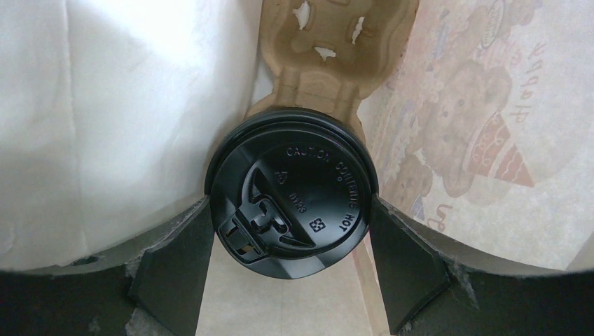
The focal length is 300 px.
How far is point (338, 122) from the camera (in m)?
0.14
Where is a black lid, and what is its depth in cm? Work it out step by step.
Position in the image: (291, 185)
Edges: (252, 117), (330, 265)
Size in the image = √((330 − 252)² + (265 − 117)²) = 167 px
Real size ≈ 8.0 cm
Distance from the camera = focal length × real size ÷ size in the image = 300 × 8.0 ÷ 167 = 14.4 cm
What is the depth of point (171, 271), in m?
0.09
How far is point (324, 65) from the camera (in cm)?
14.9
